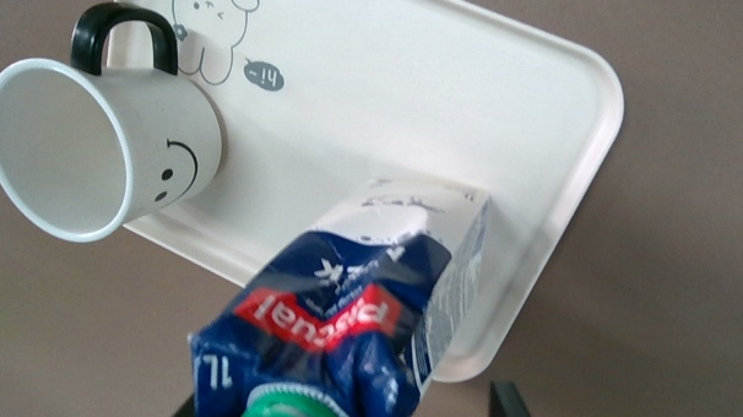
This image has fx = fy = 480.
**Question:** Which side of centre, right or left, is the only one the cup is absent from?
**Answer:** right

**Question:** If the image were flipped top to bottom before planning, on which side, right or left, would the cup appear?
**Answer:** left

